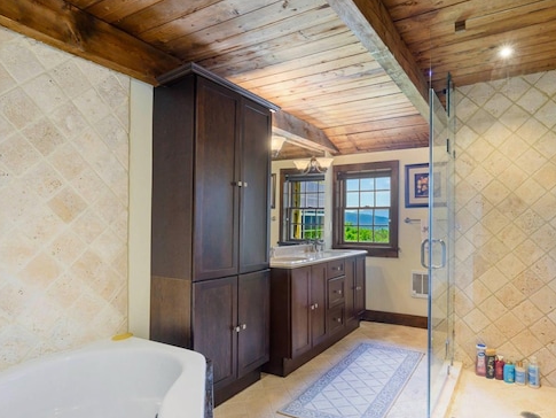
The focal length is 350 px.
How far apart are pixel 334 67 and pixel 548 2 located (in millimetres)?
1252

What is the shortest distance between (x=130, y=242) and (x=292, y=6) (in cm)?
164

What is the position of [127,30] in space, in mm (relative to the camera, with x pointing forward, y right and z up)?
(2133, -856, 1023)

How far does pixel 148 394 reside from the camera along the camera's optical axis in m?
1.78

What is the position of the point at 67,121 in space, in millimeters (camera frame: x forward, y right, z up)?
(1971, -1113, 462)

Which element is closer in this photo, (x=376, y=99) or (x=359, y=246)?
(x=376, y=99)

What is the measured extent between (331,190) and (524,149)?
224 centimetres

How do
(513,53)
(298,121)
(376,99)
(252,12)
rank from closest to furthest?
(252,12)
(513,53)
(376,99)
(298,121)

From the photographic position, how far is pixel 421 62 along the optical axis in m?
2.37

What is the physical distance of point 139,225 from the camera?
228 cm

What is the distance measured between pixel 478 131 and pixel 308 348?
223cm

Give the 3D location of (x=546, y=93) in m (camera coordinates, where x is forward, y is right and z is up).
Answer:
(2.47, 1.96, 0.84)

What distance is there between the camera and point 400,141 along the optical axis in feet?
13.0

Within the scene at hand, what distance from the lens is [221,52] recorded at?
7.63 feet

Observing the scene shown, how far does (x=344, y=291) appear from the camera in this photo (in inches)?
140

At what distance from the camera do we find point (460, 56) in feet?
7.54

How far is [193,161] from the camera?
2146 mm

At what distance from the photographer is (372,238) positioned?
168 inches

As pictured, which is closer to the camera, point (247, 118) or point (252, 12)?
point (252, 12)

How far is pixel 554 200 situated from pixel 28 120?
3268 mm

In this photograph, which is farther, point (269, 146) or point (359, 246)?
point (359, 246)

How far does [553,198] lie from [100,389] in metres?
3.08

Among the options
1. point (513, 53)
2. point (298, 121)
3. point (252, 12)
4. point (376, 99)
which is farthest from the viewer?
point (298, 121)
